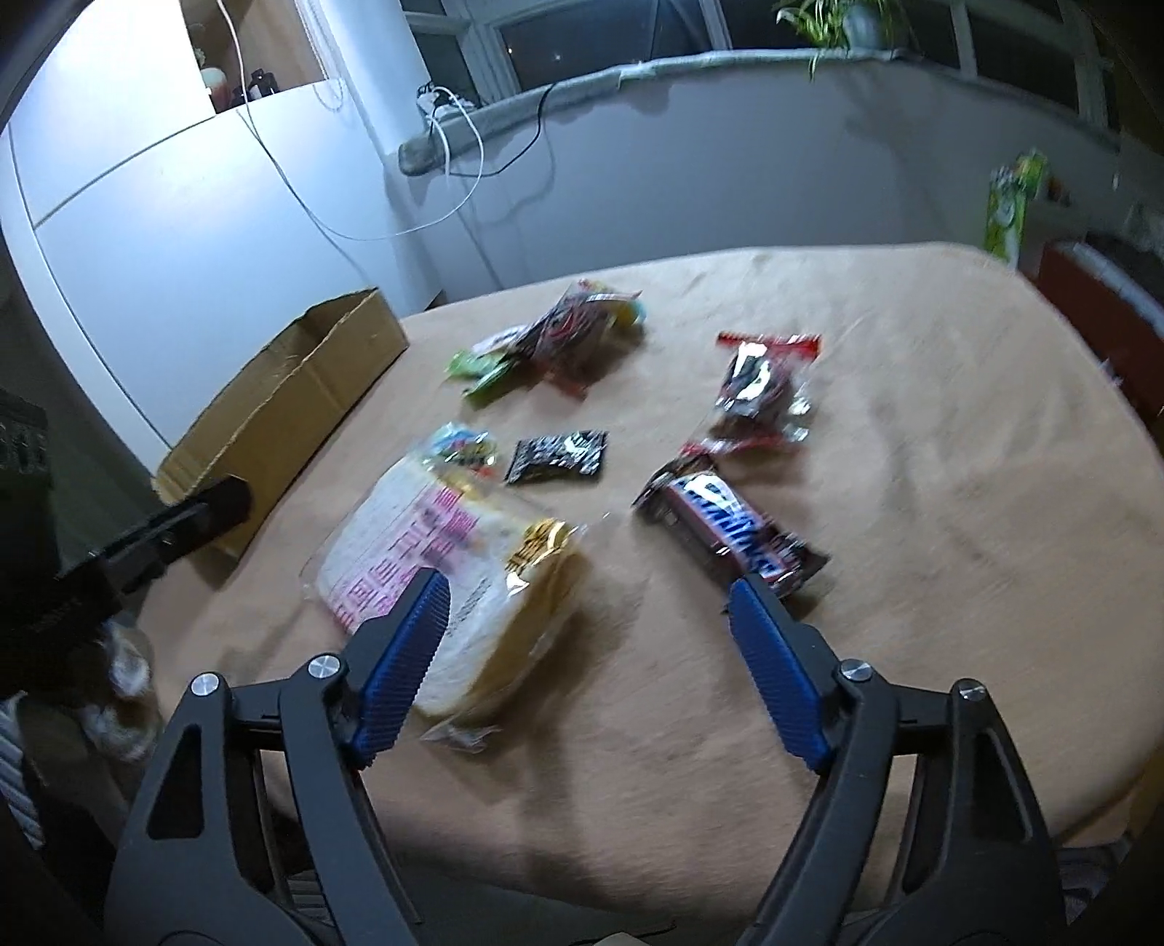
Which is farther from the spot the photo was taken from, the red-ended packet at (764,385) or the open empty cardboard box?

The open empty cardboard box

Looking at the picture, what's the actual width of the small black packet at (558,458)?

Roughly 0.9 in

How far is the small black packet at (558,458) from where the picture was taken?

Roughly 8.6 in

